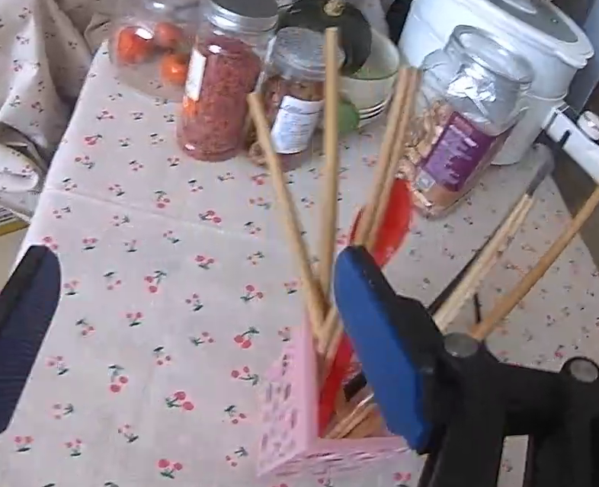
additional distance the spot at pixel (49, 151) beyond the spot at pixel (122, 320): 9.5 inches.
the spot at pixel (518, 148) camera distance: 20.2 inches.
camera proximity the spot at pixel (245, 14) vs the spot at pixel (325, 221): The spot at pixel (325, 221).
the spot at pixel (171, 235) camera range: 13.5 inches.
